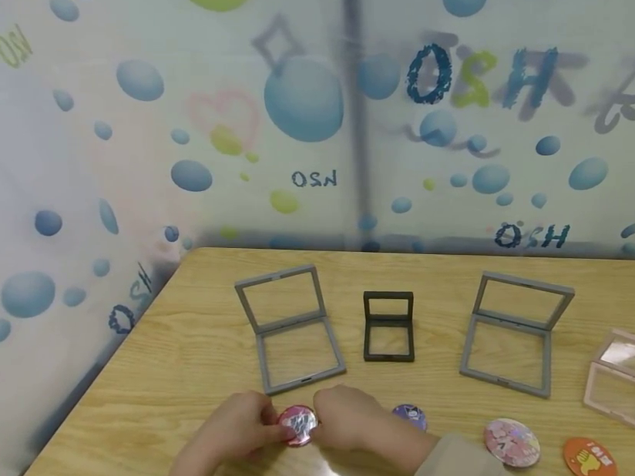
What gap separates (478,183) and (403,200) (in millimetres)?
130

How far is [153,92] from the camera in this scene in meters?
0.57

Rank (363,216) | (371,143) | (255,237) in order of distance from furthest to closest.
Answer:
(255,237) → (363,216) → (371,143)

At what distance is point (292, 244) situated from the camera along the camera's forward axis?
0.75m

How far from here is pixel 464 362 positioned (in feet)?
1.54

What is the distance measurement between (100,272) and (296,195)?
320mm

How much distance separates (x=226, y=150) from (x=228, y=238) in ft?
0.70

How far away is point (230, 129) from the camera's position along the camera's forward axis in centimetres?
59.9

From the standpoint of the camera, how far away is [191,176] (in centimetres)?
67.2

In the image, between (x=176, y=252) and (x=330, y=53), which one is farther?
(x=176, y=252)

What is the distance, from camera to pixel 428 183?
23.99 inches

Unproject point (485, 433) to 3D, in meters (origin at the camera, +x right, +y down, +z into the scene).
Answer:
(0.190, 0.247, 0.394)

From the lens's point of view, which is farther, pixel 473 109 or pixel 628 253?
pixel 628 253

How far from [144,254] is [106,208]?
113 millimetres

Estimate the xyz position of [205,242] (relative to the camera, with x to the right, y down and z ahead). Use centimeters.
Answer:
(-22.0, 1.1, 75.9)

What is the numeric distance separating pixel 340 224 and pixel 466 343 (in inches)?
12.75

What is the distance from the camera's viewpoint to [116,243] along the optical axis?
58.1cm

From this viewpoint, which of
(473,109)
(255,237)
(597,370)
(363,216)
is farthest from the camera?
(255,237)

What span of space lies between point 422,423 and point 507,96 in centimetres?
48.4

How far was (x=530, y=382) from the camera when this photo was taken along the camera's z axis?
0.44m

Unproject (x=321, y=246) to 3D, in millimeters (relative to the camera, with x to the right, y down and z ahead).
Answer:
(10, 18, 740)

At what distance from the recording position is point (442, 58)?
0.49m

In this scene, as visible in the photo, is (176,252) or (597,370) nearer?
(597,370)
